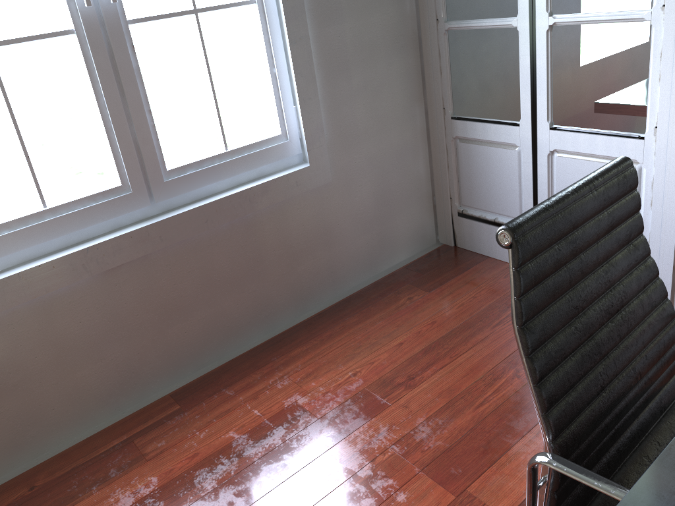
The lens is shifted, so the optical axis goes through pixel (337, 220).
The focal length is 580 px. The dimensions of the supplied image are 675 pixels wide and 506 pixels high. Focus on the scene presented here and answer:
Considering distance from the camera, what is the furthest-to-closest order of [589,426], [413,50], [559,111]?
[413,50] → [559,111] → [589,426]

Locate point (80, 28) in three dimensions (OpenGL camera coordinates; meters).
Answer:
(-0.88, 0.66, -2.00)

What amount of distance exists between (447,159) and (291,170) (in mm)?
891

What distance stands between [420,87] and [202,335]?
1615 millimetres

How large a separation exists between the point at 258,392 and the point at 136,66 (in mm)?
1320

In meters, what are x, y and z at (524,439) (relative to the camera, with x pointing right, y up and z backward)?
(0.60, -0.70, -1.87)

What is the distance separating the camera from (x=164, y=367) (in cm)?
240

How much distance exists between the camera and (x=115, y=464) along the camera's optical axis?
2033mm

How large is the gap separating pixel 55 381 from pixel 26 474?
32 cm

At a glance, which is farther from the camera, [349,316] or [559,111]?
[349,316]

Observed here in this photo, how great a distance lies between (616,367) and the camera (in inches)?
43.8

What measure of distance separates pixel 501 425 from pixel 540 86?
4.57 ft

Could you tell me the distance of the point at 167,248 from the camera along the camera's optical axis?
229 centimetres

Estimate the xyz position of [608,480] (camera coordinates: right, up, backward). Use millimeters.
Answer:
(414, -398, -893)

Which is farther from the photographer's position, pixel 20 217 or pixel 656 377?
pixel 20 217

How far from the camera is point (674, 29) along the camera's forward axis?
1985 millimetres

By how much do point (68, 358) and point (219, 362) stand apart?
0.63 metres

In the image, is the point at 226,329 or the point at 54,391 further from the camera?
the point at 226,329

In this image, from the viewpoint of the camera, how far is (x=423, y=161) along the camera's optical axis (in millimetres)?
3105

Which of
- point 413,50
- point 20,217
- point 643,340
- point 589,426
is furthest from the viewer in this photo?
point 413,50

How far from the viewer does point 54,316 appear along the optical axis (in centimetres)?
208

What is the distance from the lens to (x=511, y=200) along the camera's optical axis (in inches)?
111

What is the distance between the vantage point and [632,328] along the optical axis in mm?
1163
